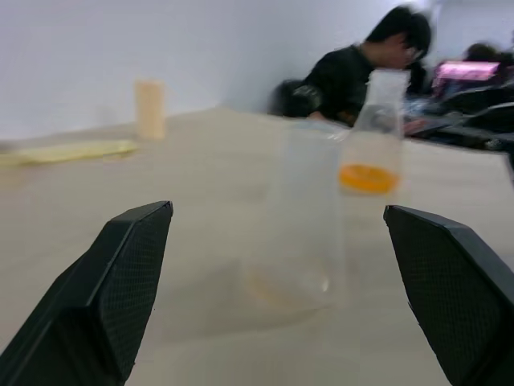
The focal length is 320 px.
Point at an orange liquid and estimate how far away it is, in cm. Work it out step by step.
Location: (373, 180)
Edges: (366, 191), (371, 165)
Size in pixels = sqrt((371 - 366)**2 + (191 - 165)**2) = 26 px
Actual size ~ 3.9 cm
Distance = focal length * actual size / size in pixels = 320 * 3.9 / 26 = 48.0 cm
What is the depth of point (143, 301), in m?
0.076
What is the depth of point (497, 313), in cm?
5.8
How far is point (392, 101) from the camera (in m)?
0.398
